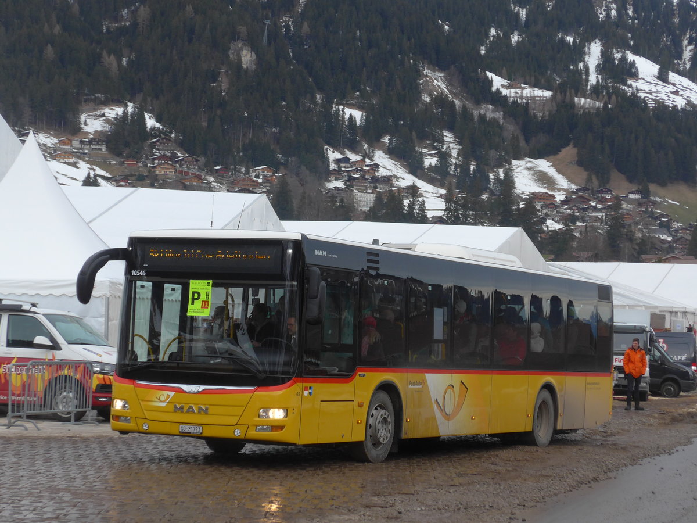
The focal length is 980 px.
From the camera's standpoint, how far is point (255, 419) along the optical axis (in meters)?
9.82

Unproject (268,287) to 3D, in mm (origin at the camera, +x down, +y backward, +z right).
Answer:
(262, -9992, -816)

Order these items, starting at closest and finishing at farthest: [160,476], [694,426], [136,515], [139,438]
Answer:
1. [136,515]
2. [160,476]
3. [139,438]
4. [694,426]

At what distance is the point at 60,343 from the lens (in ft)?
50.4

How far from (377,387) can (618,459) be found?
160 inches

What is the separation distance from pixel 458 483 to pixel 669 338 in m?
26.2

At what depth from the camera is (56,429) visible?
1420cm

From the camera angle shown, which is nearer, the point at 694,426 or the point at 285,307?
the point at 285,307

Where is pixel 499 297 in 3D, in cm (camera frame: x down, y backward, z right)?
(51, -1374, 211)

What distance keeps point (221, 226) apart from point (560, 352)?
1320cm

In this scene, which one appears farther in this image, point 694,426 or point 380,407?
point 694,426

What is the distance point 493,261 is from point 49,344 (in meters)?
6.90

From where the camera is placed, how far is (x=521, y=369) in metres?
14.2

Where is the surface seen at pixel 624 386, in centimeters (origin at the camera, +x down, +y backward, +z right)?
(354, -2783, 781)

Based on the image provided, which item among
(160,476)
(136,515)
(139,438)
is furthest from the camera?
(139,438)

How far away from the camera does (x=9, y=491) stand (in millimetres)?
8484

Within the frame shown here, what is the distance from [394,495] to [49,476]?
3.35 metres

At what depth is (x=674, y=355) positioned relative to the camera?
111 feet

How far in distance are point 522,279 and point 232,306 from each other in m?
5.85

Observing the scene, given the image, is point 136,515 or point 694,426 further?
point 694,426

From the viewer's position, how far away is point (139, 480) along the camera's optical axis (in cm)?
932

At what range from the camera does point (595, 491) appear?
10.0 meters

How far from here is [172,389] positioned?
396 inches
